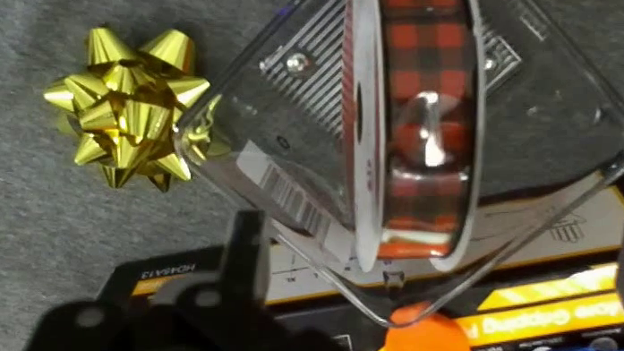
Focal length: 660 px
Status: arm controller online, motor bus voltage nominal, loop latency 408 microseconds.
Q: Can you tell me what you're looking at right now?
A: I see a clear container with a roll of ribbon in it, next to a shiny decoration on a grey surface, with some printed packaging along the bottom.
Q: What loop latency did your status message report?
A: The reported loop latency is 408 microseconds.
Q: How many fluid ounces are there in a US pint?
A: 16 fluid ounces
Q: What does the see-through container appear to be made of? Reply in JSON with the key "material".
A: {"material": "clear plastic"}
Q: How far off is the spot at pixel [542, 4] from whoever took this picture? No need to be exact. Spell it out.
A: Two hundred thirty-eight millimetres
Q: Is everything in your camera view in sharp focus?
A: No, the image is somewhat soft, and the dark shape at the lower left is especially blurry.
